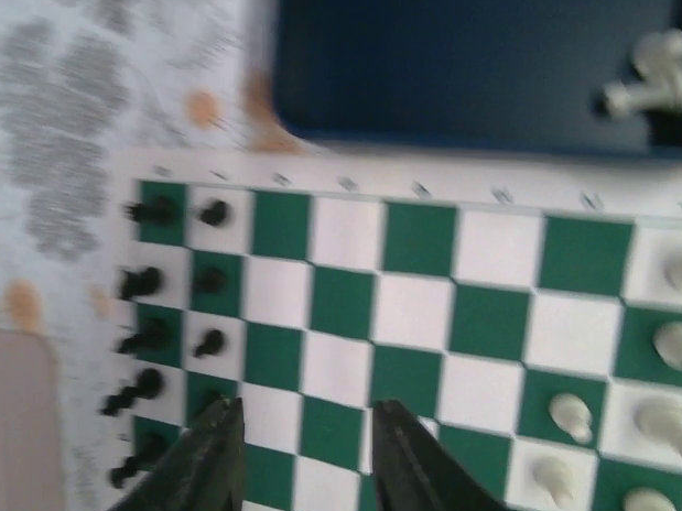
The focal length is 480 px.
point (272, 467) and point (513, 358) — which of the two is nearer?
point (513, 358)

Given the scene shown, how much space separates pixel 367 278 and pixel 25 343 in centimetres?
22.7

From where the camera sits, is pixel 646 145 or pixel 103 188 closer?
pixel 646 145

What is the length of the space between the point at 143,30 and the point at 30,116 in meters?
0.098

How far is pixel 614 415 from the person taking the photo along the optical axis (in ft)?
0.767

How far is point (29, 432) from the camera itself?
0.286 m

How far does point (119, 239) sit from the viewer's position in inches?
11.12

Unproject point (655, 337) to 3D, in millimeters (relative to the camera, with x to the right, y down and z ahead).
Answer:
(140, 37, 226)

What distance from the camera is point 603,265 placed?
22.7 centimetres

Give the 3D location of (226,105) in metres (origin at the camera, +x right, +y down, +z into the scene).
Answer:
(-0.064, -0.083, 0.259)

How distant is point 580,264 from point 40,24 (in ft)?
1.103

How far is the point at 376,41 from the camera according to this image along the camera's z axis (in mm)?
236

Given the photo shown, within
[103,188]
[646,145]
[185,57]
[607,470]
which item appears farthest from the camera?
[103,188]

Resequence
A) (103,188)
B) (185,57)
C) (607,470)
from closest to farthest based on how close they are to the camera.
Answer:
(607,470), (185,57), (103,188)

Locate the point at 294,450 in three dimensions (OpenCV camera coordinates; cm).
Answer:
(-2.7, 11.2, 27.2)

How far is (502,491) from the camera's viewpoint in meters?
0.249

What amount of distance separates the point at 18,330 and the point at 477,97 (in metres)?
0.322

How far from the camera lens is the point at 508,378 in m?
0.242

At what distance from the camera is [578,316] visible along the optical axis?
23.2 centimetres

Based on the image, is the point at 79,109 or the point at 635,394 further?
the point at 79,109

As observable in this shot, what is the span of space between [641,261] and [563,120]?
0.072 meters

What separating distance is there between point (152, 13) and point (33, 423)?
10.39 inches

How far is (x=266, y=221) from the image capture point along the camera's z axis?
0.260 m
